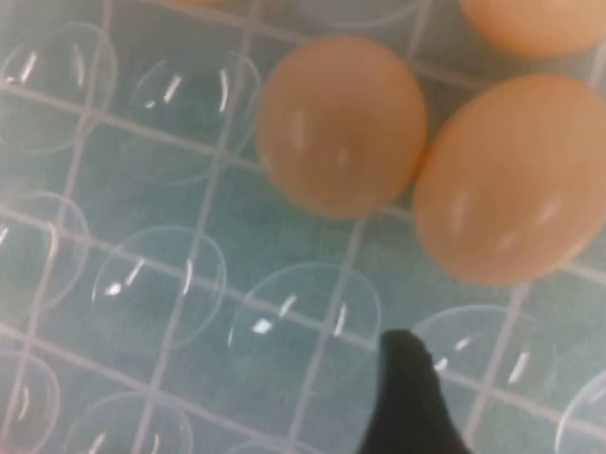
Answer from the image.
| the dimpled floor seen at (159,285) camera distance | 22.5 centimeters |
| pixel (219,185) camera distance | 21.8 centimeters |
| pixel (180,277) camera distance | 22.3 centimeters |
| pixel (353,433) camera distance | 21.1 centimeters |
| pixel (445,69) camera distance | 20.0 centimeters |
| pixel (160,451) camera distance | 22.7 centimeters |
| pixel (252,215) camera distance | 21.6 centimeters |
